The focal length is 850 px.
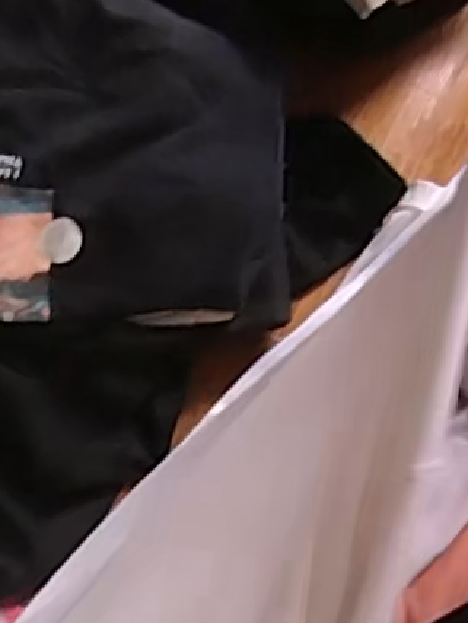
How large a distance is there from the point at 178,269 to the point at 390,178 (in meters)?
0.16

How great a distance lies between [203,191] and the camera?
0.53 meters

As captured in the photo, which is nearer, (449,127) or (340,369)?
(340,369)

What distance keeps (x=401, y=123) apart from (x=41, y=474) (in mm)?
360

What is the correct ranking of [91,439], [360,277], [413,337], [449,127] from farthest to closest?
[449,127]
[360,277]
[91,439]
[413,337]

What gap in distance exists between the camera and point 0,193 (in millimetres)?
517

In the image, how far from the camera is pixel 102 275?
1.700 feet

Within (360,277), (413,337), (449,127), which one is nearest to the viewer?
(413,337)

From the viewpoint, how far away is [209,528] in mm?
404

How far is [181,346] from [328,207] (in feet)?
0.48

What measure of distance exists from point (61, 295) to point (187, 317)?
76 mm

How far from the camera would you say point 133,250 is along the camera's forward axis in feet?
1.71

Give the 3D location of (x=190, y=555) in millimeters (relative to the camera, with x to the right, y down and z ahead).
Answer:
(-21, 117, 401)

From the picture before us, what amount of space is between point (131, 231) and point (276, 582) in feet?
0.77

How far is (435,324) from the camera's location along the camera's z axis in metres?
0.40

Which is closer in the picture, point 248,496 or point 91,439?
point 248,496

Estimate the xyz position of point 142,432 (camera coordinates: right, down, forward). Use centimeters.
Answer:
(-5.5, 7.3, 50.5)

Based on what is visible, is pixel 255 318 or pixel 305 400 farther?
pixel 255 318

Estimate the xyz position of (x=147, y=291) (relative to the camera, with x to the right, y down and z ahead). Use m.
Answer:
(-0.052, -0.012, 0.521)

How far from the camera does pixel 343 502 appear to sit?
1.294 feet

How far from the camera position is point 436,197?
0.58m

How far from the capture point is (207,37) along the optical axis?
1.823 ft

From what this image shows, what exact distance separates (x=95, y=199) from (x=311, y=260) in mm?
150
